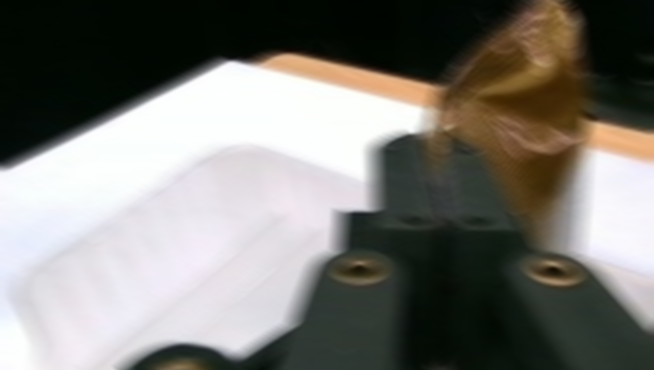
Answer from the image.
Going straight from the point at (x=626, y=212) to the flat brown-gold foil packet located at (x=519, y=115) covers 281 millimeters.
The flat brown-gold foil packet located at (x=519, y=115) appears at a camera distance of 117 millimeters.
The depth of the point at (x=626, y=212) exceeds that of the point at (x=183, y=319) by 67 millimeters.
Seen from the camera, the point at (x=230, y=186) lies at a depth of 296 millimeters.
